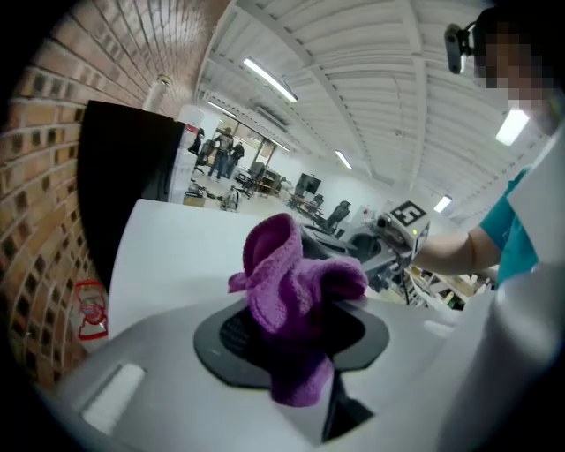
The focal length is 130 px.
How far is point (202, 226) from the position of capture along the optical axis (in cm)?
43.1

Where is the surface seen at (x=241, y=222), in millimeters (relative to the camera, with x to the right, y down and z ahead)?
(-203, -4, 609)

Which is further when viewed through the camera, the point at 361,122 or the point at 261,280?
the point at 361,122

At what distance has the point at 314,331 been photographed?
3.06 inches

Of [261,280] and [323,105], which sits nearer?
[261,280]

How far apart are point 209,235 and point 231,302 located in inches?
15.82

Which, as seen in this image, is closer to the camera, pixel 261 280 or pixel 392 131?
pixel 261 280

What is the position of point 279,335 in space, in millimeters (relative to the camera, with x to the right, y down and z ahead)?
(-4, 76, 74)

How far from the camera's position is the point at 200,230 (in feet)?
1.328

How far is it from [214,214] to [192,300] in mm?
412

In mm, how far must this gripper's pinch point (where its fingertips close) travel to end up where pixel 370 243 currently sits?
197

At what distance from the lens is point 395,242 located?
0.194 m

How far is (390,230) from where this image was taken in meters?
0.205

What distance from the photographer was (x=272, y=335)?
0.240ft

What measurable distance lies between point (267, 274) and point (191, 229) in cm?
42.3

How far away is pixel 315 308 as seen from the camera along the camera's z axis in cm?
8.1

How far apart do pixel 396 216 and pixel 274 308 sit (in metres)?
0.255

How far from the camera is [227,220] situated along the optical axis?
1.846ft

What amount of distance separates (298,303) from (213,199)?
292.5cm

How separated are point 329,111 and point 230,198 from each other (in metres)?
2.849

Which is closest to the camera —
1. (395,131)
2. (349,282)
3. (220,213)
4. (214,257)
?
(349,282)

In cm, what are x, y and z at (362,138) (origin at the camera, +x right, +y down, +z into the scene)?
(193.2, -213.5, 271.1)

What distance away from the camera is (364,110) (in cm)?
182.7

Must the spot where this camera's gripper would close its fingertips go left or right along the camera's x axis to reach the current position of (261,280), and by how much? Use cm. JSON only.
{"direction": "left", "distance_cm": 2.2}

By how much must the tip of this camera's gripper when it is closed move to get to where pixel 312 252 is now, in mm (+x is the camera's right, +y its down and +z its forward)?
(23, -21, 37)

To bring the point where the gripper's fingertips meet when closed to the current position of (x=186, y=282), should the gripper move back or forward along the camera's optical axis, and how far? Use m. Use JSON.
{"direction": "forward", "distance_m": 0.122}

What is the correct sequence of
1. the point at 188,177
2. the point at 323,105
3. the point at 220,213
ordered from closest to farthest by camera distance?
the point at 220,213
the point at 188,177
the point at 323,105
